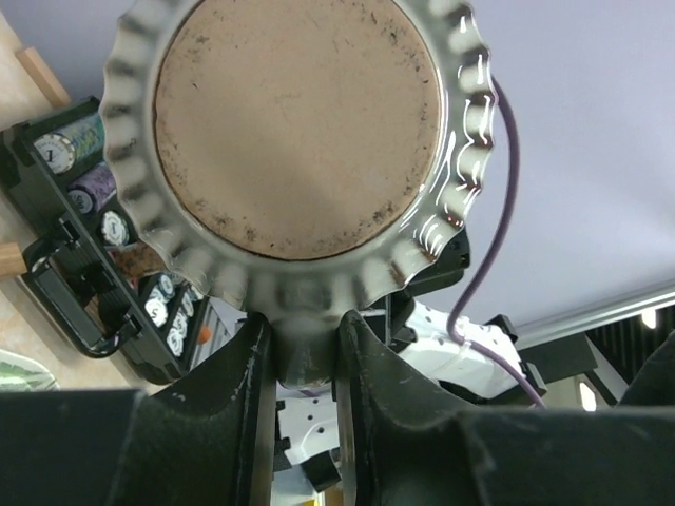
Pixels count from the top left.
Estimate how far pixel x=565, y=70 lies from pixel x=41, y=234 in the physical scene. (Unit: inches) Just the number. 28.5
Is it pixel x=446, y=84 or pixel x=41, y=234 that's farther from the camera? pixel x=41, y=234
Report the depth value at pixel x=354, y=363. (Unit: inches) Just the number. 3.9
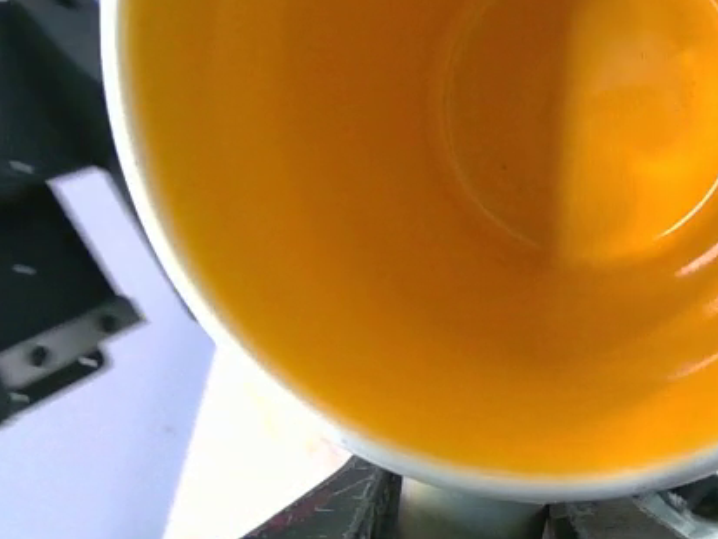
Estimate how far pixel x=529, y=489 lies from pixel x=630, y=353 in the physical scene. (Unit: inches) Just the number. 1.3
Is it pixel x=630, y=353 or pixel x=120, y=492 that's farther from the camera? pixel x=120, y=492
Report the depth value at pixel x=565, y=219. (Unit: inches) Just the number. 5.4
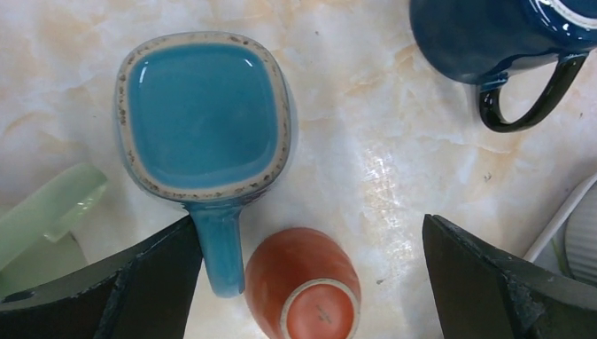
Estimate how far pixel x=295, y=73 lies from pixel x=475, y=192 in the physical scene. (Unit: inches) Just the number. 5.6
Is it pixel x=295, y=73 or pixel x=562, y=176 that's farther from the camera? pixel x=562, y=176
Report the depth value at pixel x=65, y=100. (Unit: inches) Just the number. 8.0
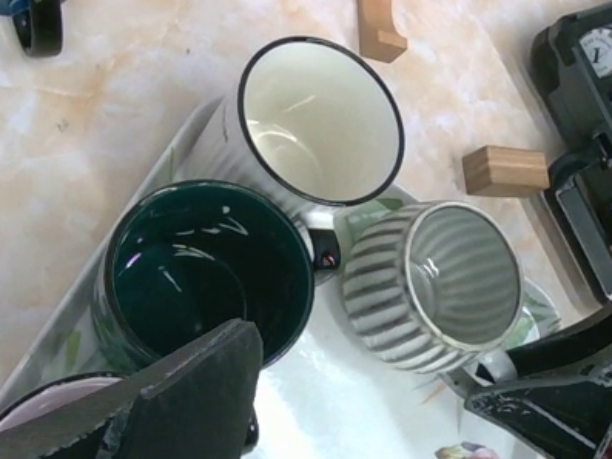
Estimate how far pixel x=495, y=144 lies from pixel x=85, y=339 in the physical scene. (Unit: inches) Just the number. 12.8
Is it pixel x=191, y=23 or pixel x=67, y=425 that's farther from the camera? pixel x=191, y=23
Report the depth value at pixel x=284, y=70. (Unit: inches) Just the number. 14.0
